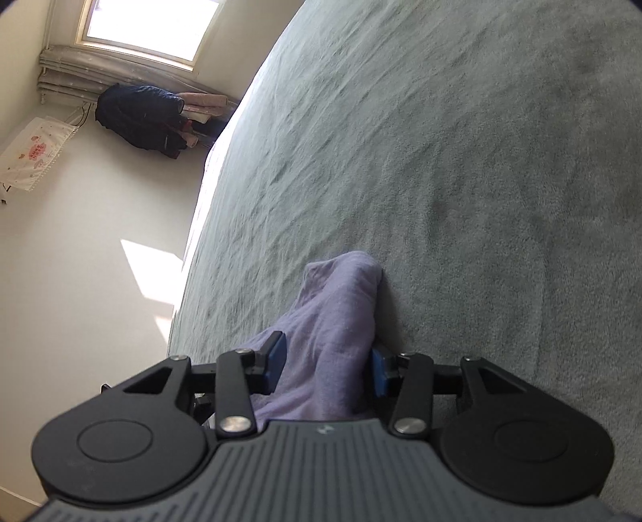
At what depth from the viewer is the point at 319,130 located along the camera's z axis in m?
0.337

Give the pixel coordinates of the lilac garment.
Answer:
(333, 321)

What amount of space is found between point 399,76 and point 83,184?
2.496 metres

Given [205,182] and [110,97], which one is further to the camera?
[110,97]

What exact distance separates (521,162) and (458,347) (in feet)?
0.291

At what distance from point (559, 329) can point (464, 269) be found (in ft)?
0.178

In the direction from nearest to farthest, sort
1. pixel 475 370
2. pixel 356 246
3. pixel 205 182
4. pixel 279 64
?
pixel 475 370 < pixel 356 246 < pixel 279 64 < pixel 205 182

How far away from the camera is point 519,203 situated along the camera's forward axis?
0.348ft

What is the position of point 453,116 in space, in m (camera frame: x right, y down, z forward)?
(0.081, -0.093, 0.156)

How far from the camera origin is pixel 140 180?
2.070 meters

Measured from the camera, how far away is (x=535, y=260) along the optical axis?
0.096 meters

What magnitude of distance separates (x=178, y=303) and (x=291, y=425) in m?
1.354

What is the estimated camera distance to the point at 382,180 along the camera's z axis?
0.669 ft

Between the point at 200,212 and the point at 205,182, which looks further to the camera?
the point at 205,182

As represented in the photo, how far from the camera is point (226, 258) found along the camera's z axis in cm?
57.1

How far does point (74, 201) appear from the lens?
161.8cm

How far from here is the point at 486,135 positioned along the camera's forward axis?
131 millimetres

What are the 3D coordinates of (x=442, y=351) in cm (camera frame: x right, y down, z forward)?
(5.5, 3.9, 12.6)
